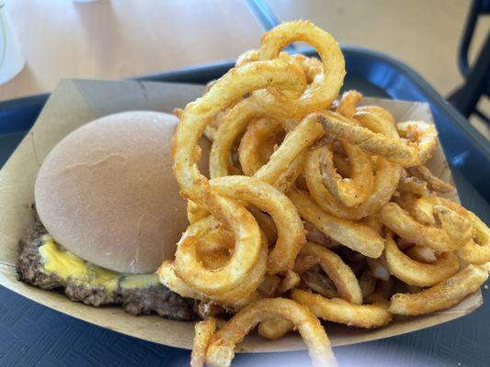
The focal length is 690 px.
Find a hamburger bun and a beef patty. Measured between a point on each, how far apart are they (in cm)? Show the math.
Hamburger bun: at (114, 192), depth ≈ 40.9 cm
Beef patty: at (101, 294), depth ≈ 39.5 cm
Difference in the image plane ≈ 5.9 cm
Depth difference = 40.9 - 39.5 = 1.4 cm
Distance = √(difference in the image plane² + depth difference²) = √(5.9² + 1.4²) = 6.1 cm
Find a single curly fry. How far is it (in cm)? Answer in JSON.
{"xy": [344, 310], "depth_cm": 35.4}
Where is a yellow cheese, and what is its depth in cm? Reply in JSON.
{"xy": [87, 270], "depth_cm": 40.3}
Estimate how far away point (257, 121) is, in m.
0.386
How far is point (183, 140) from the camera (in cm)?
34.2
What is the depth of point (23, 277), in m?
0.395
